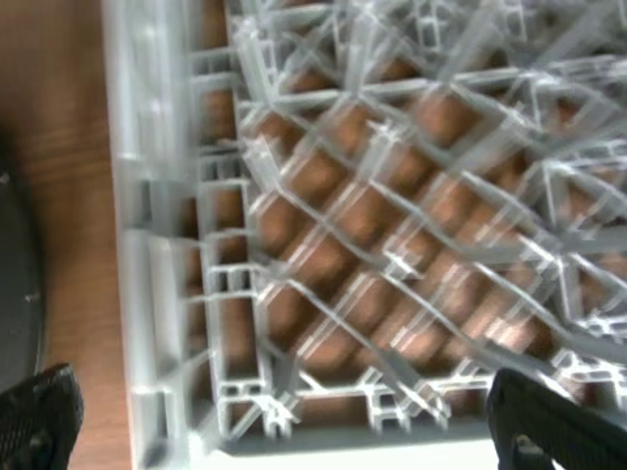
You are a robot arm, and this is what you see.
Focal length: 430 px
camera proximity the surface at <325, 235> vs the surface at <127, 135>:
the surface at <127, 135>
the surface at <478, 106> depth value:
10.1 inches
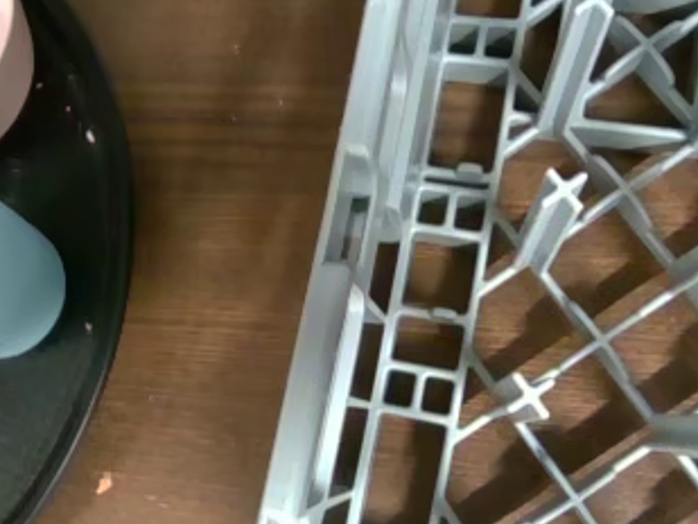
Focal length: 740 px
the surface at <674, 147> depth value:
10.7 inches
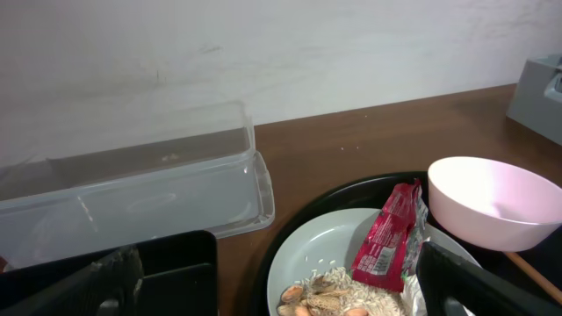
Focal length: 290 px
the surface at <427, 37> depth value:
23.1 inches
